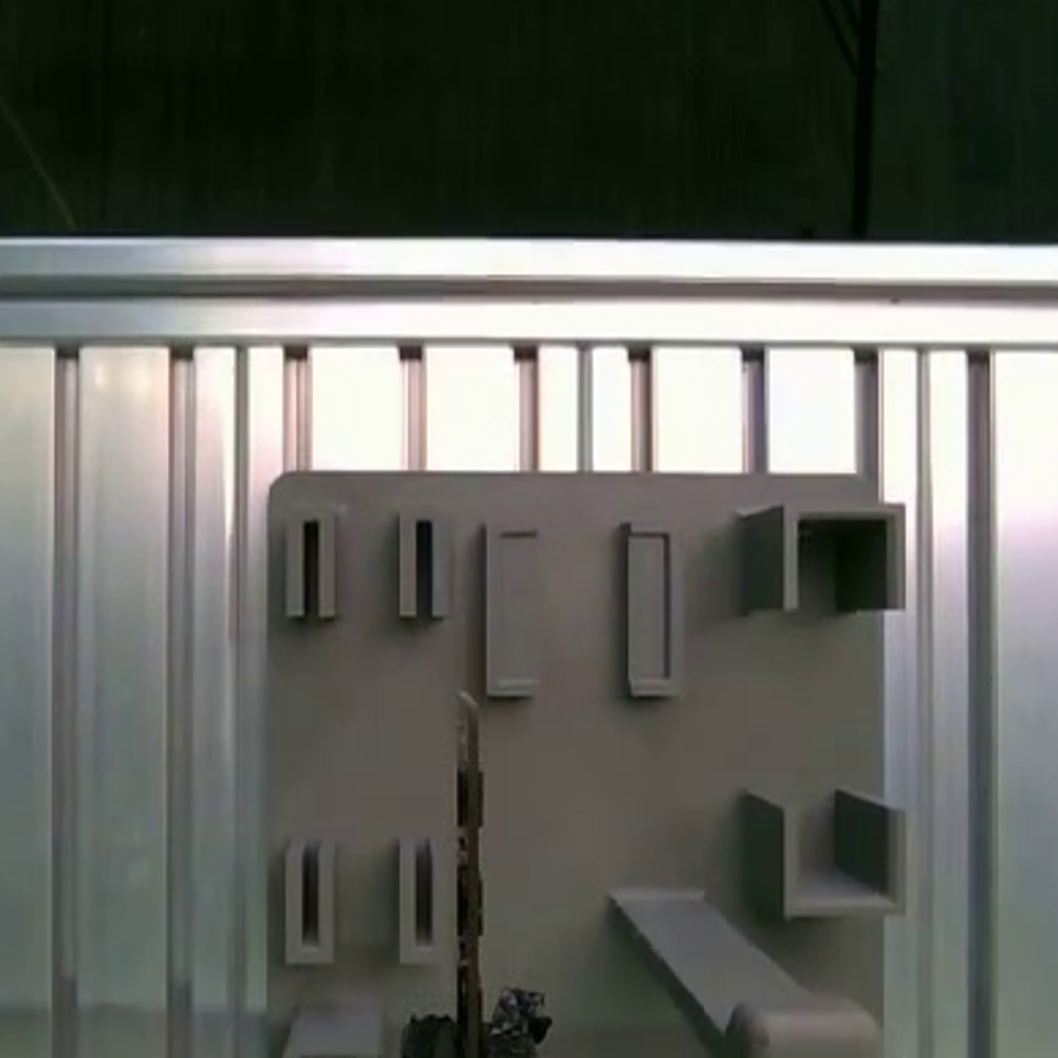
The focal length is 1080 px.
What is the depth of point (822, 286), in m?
0.37
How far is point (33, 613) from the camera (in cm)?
36.9
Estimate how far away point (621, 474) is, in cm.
36.5
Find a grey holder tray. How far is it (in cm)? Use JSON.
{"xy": [662, 640], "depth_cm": 35.5}
